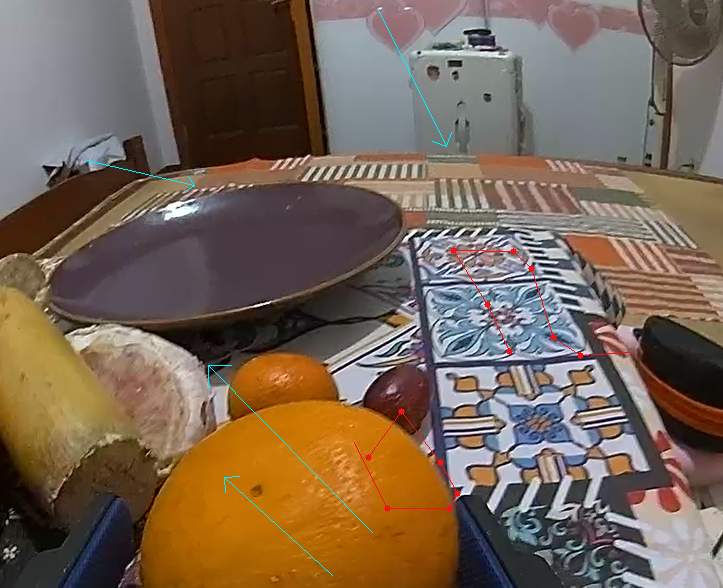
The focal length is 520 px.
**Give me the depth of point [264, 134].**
From the lens, point [264, 134] is about 273.1 cm away.

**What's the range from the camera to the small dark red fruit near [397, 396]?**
The scene depth at the small dark red fruit near [397, 396] is 15.9 cm.

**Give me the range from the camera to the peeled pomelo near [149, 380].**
From the viewpoint of this photo, the peeled pomelo near [149, 380] is 15.9 cm away.

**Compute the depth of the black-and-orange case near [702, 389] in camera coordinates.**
In camera coordinates, the black-and-orange case near [702, 389] has a depth of 31.3 cm.

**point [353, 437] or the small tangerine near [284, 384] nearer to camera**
Out of point [353, 437] and the small tangerine near [284, 384], closest to the camera is point [353, 437].

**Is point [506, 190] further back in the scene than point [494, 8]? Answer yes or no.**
no

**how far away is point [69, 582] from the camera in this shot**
Point [69, 582] lies at roughly 6.4 cm from the camera.

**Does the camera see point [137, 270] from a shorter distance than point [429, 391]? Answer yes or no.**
no

